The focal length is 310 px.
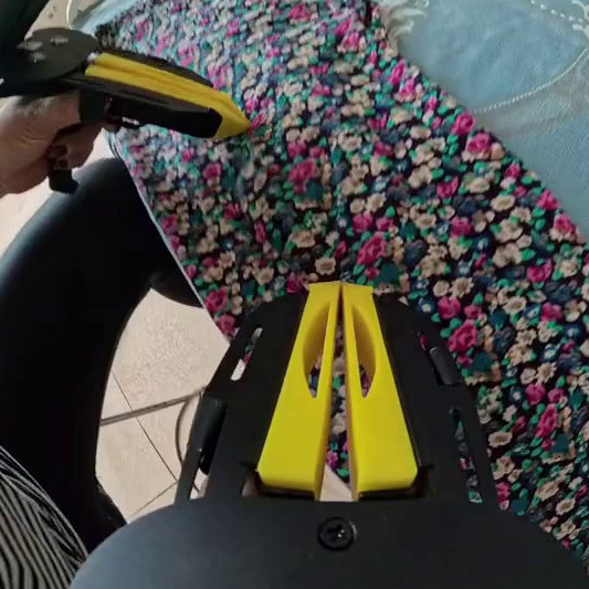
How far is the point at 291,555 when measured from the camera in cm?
4.2

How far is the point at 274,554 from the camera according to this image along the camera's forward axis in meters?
0.042

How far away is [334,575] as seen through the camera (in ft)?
0.124

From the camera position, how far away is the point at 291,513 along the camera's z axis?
0.048 meters

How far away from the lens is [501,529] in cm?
3.9

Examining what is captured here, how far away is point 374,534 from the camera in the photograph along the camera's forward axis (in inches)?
1.70

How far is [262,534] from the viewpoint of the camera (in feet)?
0.148

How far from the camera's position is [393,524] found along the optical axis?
0.145 ft

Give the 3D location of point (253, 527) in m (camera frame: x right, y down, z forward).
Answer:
(-0.009, 0.041, 0.046)

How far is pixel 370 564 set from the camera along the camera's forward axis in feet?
0.127
